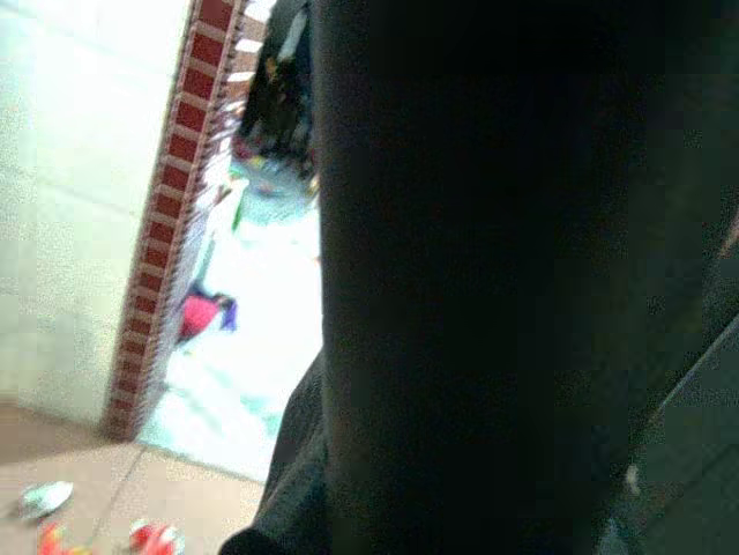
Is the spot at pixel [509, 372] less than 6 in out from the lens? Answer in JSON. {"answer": true}
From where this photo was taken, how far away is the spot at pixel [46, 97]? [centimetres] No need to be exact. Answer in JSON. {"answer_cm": 69}
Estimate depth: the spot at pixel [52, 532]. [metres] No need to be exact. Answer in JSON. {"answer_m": 0.78}
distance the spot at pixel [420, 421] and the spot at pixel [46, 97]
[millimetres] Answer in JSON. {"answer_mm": 831}
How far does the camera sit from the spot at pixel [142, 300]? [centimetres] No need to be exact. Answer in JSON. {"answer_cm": 81}
